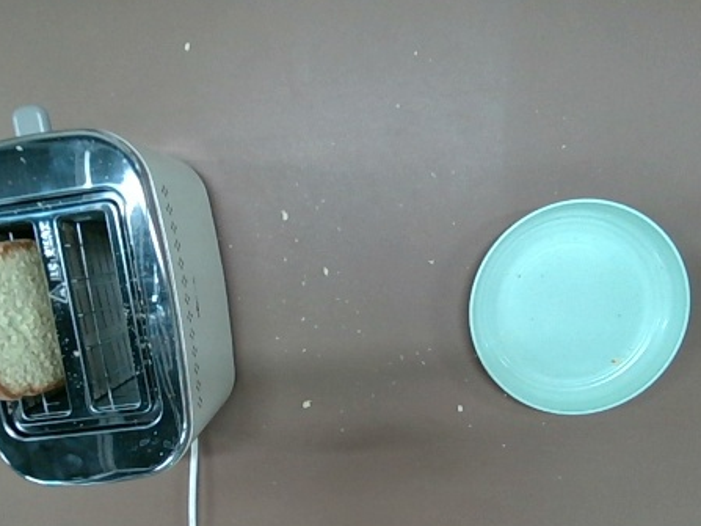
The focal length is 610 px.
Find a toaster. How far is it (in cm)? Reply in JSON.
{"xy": [179, 306], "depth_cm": 42.3}
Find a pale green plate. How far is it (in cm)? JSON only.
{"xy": [581, 306], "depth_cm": 56.8}
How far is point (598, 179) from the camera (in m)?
0.553
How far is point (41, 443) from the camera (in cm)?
43.5
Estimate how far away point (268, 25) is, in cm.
54.9
